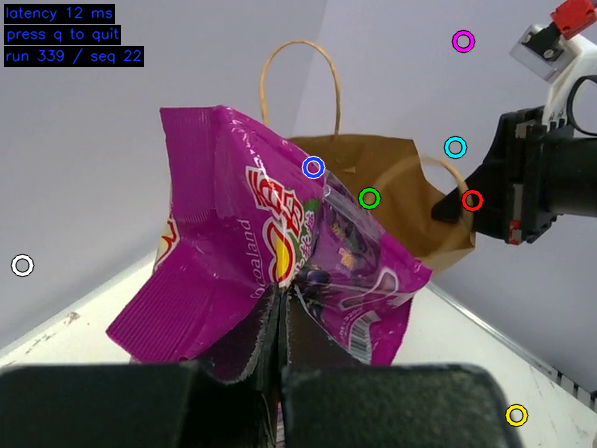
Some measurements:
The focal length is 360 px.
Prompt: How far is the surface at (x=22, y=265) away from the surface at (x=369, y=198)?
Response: 39.2 cm

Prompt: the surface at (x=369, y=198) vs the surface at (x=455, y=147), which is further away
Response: The surface at (x=455, y=147)

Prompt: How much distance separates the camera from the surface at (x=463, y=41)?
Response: 50.9 cm

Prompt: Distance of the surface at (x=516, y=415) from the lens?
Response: 54.5 cm

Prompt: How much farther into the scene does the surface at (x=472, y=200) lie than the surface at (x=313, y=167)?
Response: 15.1 cm

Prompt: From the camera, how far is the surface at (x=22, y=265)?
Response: 40.3 cm

